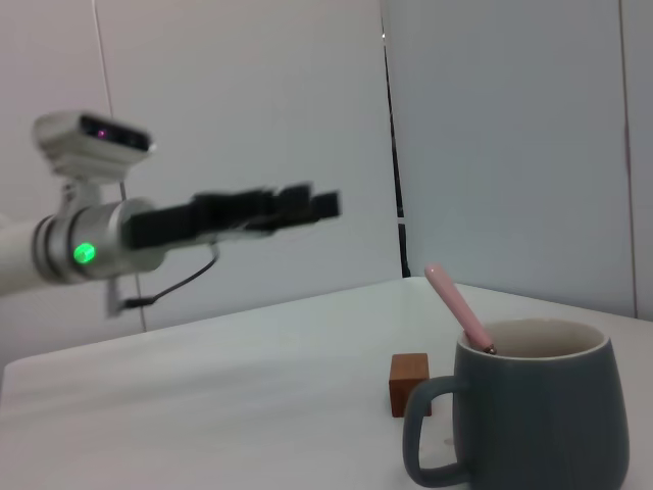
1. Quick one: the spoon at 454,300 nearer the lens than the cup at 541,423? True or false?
false
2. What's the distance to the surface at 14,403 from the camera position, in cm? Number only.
58.5
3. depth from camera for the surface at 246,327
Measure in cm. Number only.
78.9
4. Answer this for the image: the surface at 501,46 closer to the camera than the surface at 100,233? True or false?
false
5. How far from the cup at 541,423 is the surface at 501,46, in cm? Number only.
57.0
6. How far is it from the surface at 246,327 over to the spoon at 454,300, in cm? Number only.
46.2
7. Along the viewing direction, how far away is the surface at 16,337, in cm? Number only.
75.9
